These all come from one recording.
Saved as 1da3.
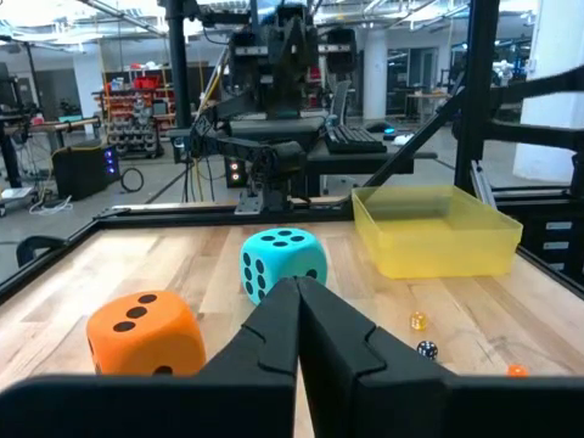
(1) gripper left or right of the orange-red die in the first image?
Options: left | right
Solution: right
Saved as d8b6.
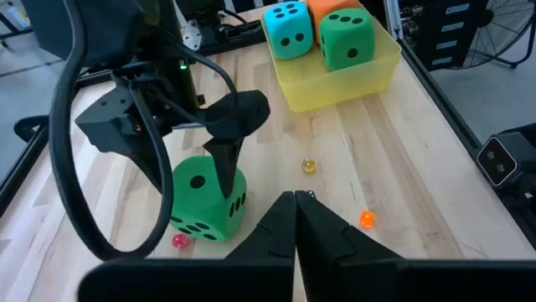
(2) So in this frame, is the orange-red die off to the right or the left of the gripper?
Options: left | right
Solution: right
